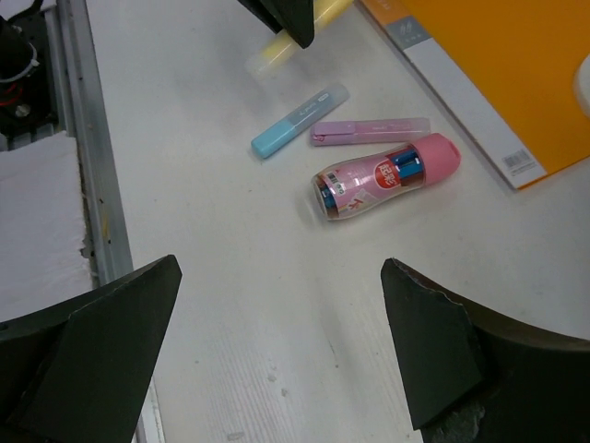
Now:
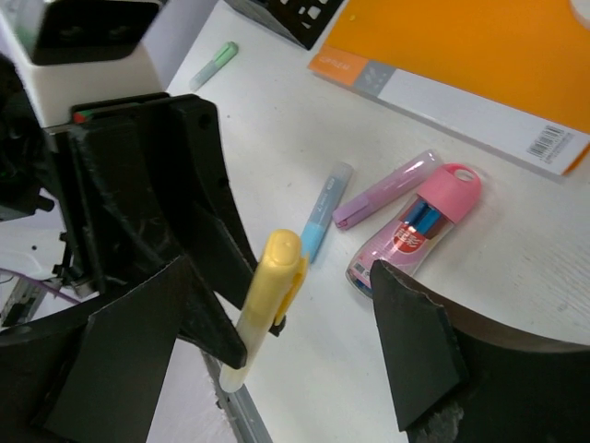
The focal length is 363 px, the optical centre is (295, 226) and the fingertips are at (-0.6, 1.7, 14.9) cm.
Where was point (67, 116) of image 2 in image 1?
out of view
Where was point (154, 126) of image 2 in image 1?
out of view
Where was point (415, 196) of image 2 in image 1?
[405, 145]
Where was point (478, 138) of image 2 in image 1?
[471, 132]
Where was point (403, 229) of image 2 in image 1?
[388, 165]
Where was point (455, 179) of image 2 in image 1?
[449, 148]
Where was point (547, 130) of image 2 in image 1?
[521, 152]
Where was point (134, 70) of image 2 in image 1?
out of view
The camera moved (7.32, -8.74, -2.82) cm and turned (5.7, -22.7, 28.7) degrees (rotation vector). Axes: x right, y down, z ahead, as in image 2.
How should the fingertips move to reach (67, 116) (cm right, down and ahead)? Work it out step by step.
Same point in image 1: out of view, so can't triangulate
Depth by eye ≈ 14.9 cm
Right of the camera ≈ -9.5 cm
Down from the camera ≈ -4.6 cm
Offset = (right, down, depth) − fingertips = (-9.5, -4.6, 14.9) − (-0.6, 1.7, 14.9) = (-8.9, -6.3, 0.0) cm
Would closing now pinch that exact spot? no
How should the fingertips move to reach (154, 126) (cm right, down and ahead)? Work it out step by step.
Same point in image 1: out of view, so can't triangulate
Depth by eye ≈ 16.8 cm
Right of the camera = (x − centre x) × depth ÷ focal length = (154 − 295) × 16.8 ÷ 363 = -6.5 cm
Down from the camera = (y − centre y) × depth ÷ focal length = (126 − 226) × 16.8 ÷ 363 = -4.6 cm
Offset = (right, down, depth) − fingertips = (-6.5, -4.6, 16.8) − (-0.6, 1.7, 14.9) = (-5.9, -6.3, 1.9) cm
Would closing now pinch that exact spot? no
